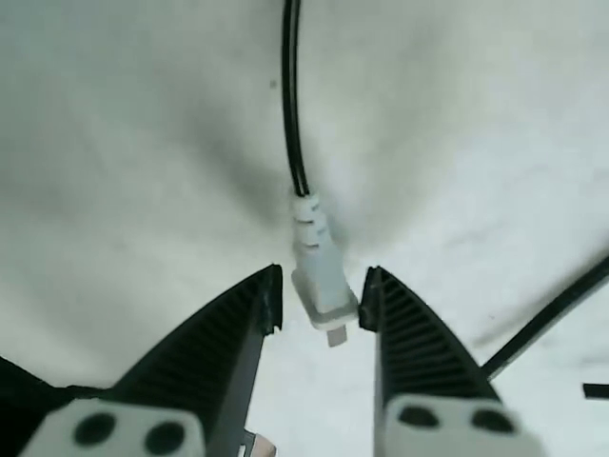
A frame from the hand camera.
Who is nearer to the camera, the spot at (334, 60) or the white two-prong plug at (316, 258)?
spot at (334, 60)

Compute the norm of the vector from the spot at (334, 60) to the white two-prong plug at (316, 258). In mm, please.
51

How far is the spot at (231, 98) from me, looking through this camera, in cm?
10.0

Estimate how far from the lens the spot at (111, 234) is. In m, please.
0.136

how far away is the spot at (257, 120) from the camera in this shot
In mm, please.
103

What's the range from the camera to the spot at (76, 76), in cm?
10.2

